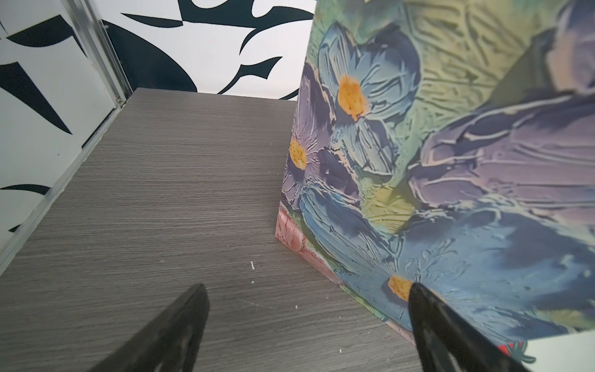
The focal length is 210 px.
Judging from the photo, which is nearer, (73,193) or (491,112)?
(491,112)

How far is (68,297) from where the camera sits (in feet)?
0.652

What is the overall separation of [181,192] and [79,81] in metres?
0.303

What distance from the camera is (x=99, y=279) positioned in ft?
0.695

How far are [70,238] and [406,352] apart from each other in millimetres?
382

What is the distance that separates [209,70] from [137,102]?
155 mm

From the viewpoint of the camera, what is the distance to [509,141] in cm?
6.9

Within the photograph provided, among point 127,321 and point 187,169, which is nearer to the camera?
point 127,321

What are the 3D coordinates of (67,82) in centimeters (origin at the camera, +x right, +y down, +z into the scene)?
(-39.3, -15.4, 34.8)

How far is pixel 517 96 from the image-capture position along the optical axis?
6.2 cm

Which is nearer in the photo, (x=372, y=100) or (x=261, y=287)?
(x=372, y=100)

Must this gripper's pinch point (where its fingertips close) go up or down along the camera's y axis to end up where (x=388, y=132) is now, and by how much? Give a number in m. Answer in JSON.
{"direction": "up", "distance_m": 0.071}

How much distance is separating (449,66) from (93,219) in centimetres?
35.8

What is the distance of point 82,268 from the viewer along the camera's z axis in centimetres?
21.6

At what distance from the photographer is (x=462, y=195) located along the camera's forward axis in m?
0.087

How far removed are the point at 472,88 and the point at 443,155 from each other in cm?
2.5

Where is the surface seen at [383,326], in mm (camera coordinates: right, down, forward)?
(91, 149, 226)

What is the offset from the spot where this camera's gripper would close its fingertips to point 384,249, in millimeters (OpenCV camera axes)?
(57, -7, 44)

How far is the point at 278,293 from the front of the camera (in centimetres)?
23.0

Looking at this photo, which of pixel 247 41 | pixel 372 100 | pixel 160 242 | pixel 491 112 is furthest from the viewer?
pixel 247 41

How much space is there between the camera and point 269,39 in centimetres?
43.5

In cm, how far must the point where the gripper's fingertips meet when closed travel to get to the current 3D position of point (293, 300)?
15.1

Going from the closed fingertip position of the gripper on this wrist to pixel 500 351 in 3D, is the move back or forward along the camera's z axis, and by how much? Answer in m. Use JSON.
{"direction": "back", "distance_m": 0.035}

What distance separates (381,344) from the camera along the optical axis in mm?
215

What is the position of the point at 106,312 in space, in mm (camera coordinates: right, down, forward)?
(-183, 118, 196)

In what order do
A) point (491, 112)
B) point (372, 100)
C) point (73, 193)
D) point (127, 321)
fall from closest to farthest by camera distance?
point (491, 112) < point (372, 100) < point (127, 321) < point (73, 193)

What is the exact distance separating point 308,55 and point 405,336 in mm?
264
